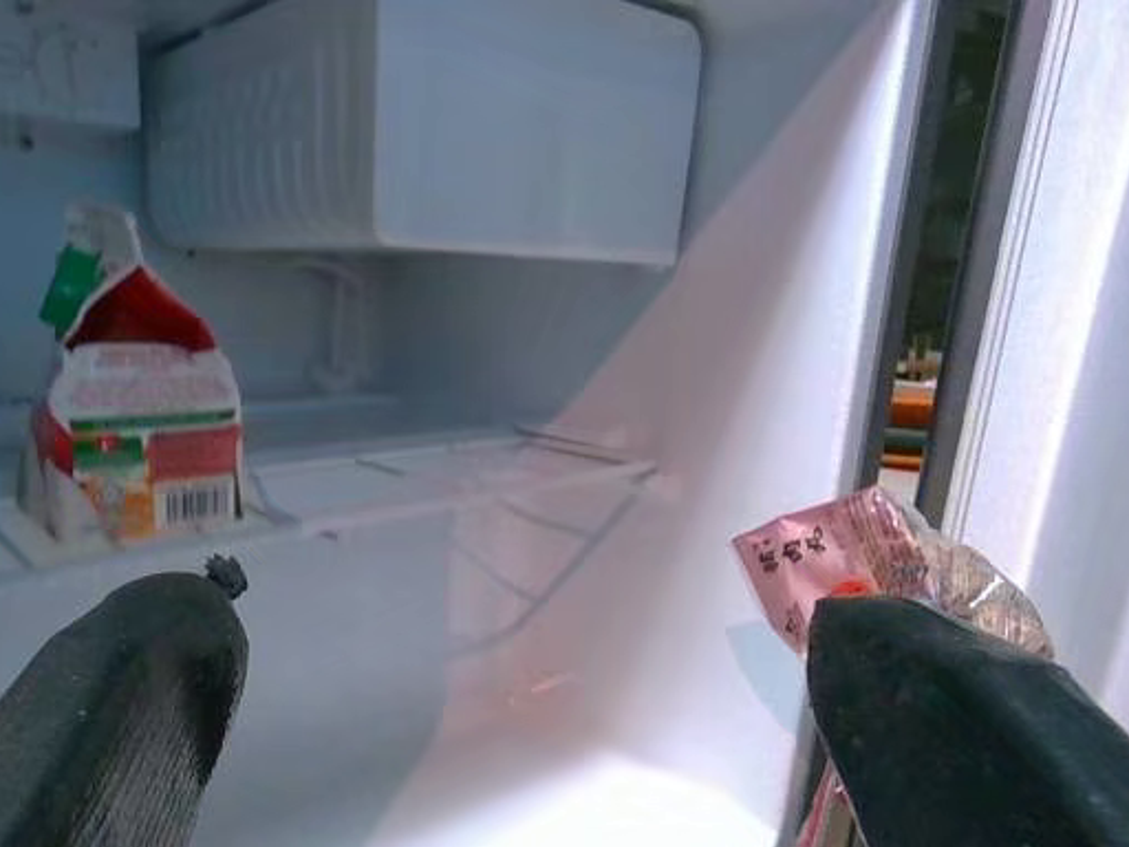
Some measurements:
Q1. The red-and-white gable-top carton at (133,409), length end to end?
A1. 11.3 cm

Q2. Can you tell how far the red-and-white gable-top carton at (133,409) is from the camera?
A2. 32.5 cm

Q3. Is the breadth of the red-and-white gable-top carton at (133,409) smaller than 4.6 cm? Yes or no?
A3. no

